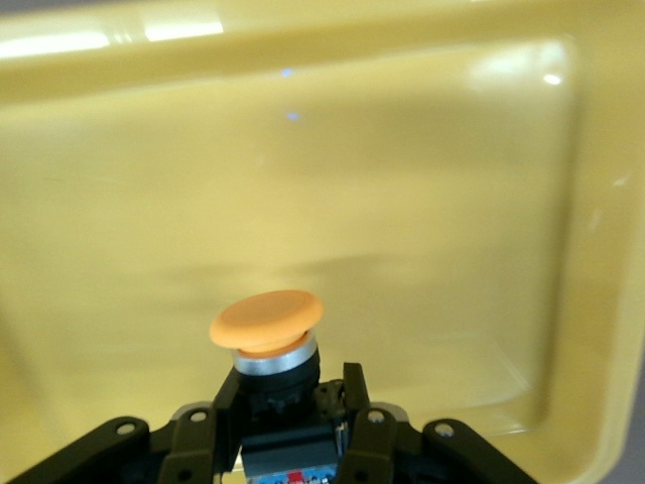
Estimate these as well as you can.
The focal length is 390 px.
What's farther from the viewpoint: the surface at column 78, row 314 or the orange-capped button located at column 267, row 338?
the surface at column 78, row 314
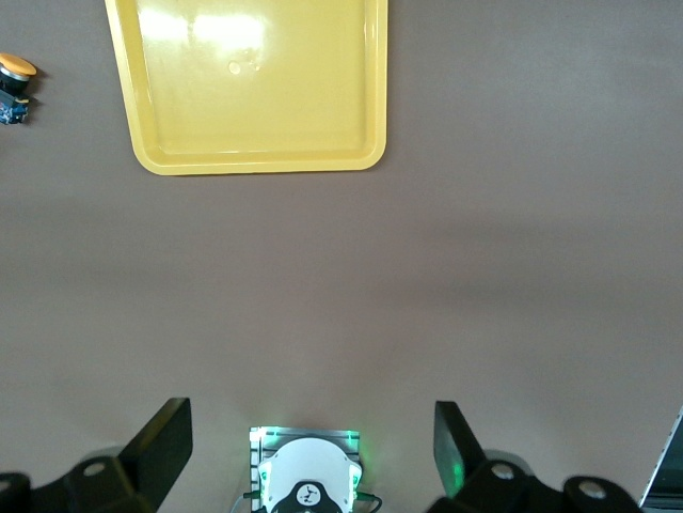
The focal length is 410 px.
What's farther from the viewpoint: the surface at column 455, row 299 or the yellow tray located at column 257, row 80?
the surface at column 455, row 299
